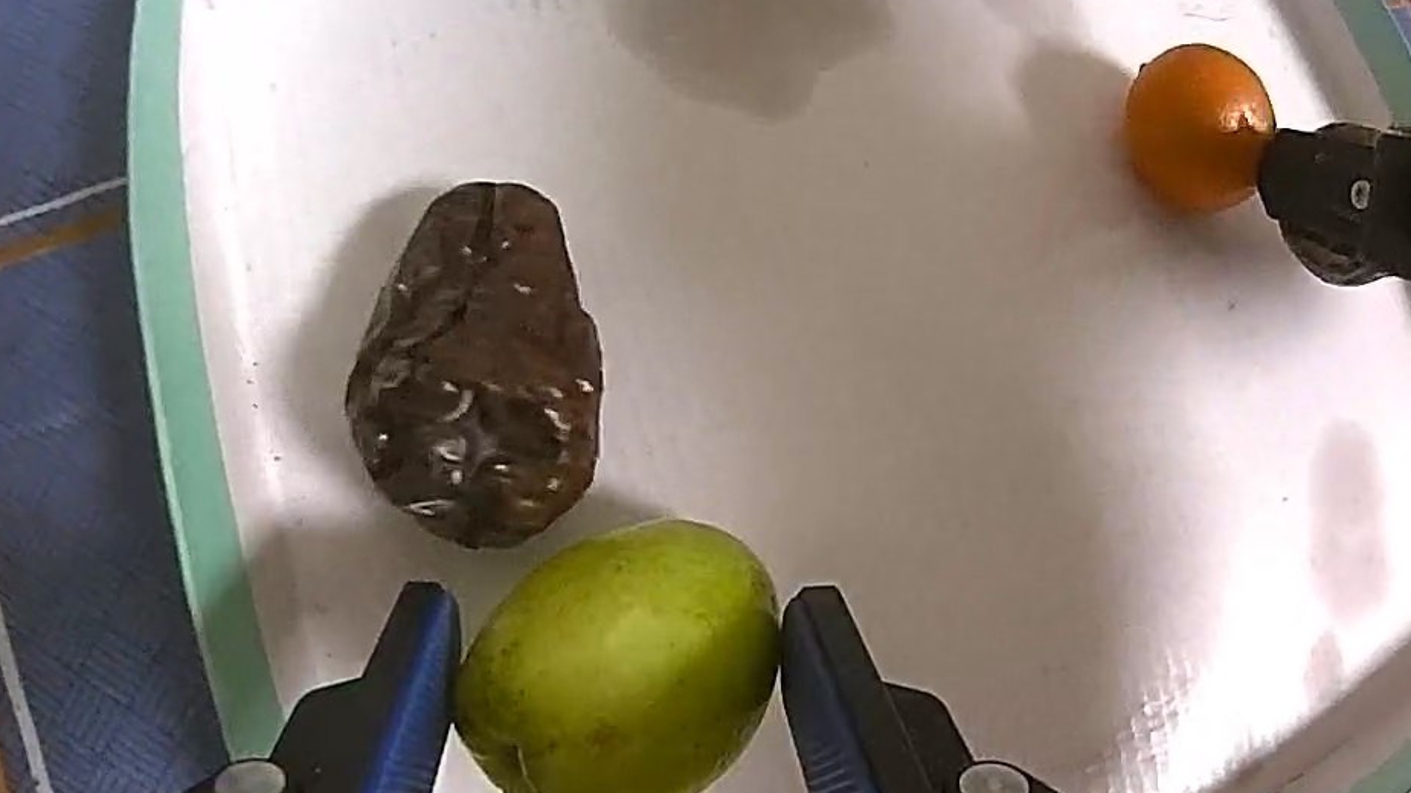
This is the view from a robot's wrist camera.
In a NumPy image array indexed as img[row, col] with row 0 at the top, is the row index of the dark wrinkled avocado larger than that of the green fruit at column 613, row 687?
Answer: no
If y increases upward from the bottom of the image, is the y of the dark wrinkled avocado minus the y of the green fruit at column 613, row 687 positive or negative?
Answer: positive
